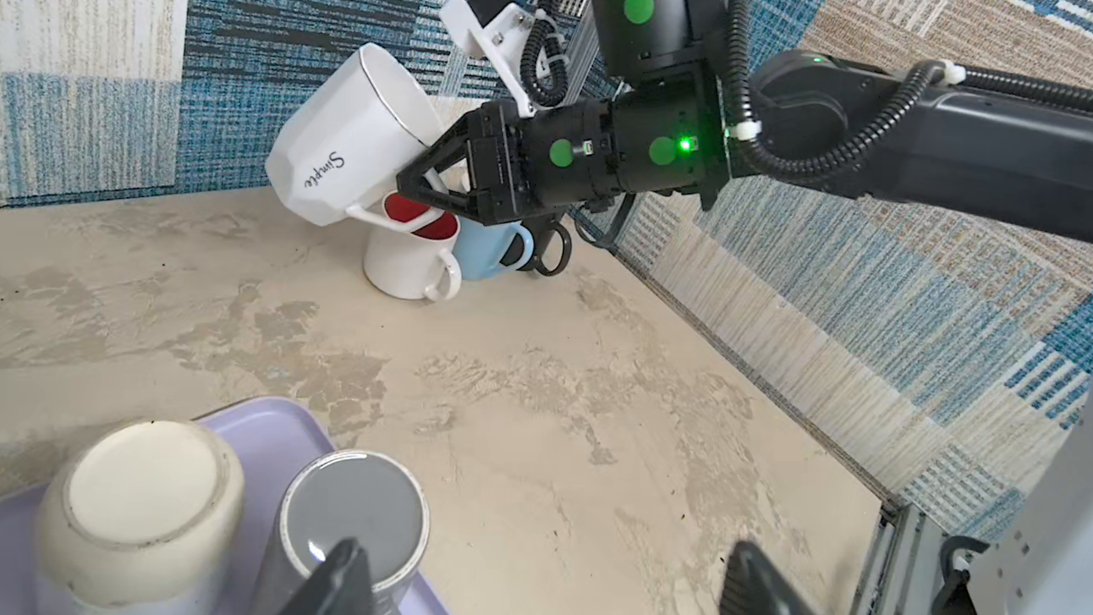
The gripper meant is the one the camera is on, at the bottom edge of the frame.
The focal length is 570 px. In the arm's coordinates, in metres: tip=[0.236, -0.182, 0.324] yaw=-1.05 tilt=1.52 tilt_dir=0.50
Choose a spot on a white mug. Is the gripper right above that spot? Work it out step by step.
White mug: at (348, 145)
Where the gripper would land: below the picture
Error right in the picture ≈ -0.108 m
Error up in the picture ≈ 0.322 m
Picture right, in the arm's axes = (cos(yaw), sin(yaw)) = (cos(-1.05), sin(-1.05)) = (0.498, -0.867)
Picture up, in the arm's axes = (-sin(yaw), cos(yaw)) = (0.867, 0.498)
Move = error right · picture right + error up · picture up = -0.108 · (0.498, -0.867) + 0.322 · (0.867, 0.498) = (0.225, 0.254) m
Goal = tip + move = (0.236, -0.182) + (0.225, 0.254) = (0.461, 0.072) m
Length of the move = √(0.225² + 0.254²) = 0.339 m
Lined up (within 0.02 m)? 0.339 ≥ 0.02, so no
